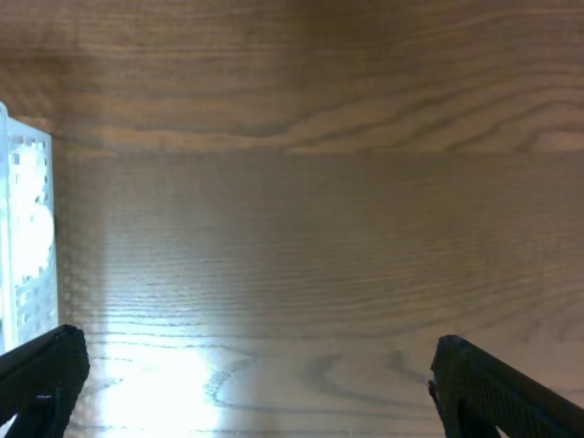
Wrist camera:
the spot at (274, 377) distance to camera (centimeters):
35.5
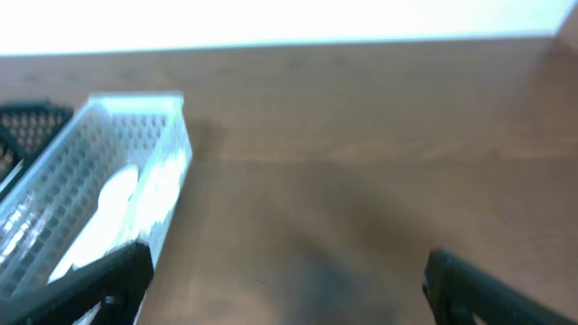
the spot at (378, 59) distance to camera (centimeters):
56.9
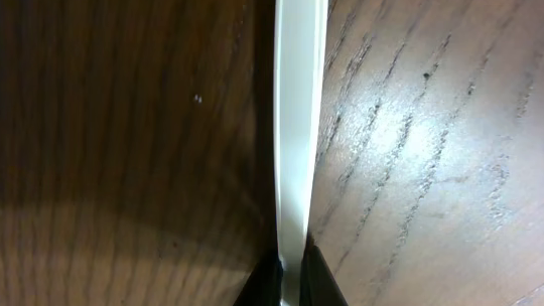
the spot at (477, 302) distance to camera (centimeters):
11.4
